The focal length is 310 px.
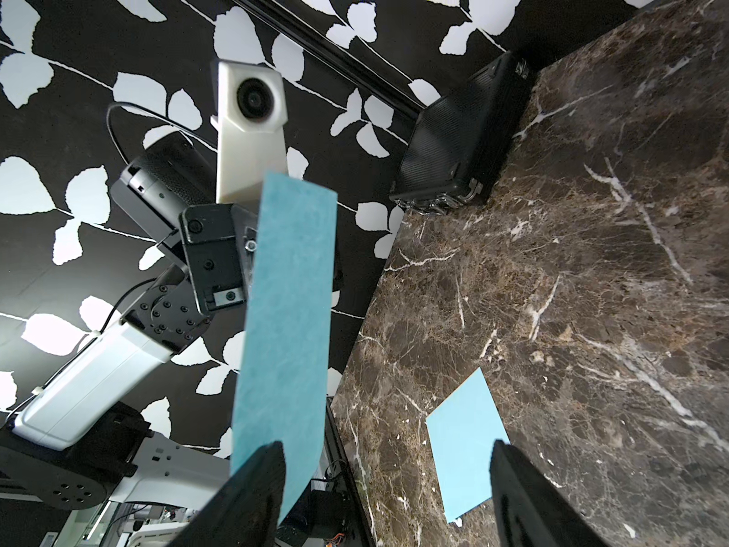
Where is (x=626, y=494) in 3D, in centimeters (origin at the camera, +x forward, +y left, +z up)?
(20.5, -18.8, -14.8)

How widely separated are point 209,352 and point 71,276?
0.948 ft

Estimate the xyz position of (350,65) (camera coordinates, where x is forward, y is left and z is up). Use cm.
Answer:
(71.0, 3.0, 44.0)

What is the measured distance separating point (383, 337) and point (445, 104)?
44.2 centimetres

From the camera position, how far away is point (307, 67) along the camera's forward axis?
0.706m

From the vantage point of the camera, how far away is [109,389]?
11.94 inches

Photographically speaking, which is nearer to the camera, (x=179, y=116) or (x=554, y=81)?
(x=554, y=81)

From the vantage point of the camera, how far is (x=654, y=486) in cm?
19.3

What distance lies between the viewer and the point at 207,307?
0.202 meters

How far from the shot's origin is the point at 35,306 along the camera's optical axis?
63.1cm

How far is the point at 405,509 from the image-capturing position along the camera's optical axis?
0.403 metres

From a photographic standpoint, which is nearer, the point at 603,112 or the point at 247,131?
the point at 247,131

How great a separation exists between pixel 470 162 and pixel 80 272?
0.762 meters

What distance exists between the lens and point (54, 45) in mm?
592

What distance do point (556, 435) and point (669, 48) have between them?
0.364 m

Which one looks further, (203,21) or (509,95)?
(203,21)

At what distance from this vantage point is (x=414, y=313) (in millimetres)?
554

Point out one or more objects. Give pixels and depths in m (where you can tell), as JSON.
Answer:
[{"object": "black case", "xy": [460, 147], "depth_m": 0.473}, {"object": "paper", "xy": [287, 308]}]
